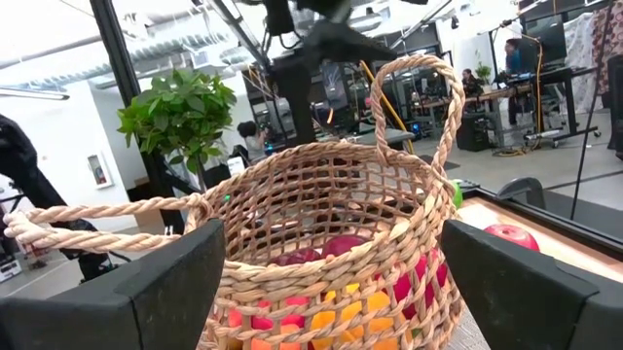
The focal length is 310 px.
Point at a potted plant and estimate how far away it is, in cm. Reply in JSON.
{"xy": [176, 117], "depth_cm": 58.2}
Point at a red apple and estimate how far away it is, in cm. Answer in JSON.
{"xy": [513, 231], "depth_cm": 40.3}
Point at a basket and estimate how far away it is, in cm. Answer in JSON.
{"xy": [327, 190], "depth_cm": 48.0}
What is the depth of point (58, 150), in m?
4.788
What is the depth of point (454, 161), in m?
4.321
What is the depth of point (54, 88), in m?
4.698
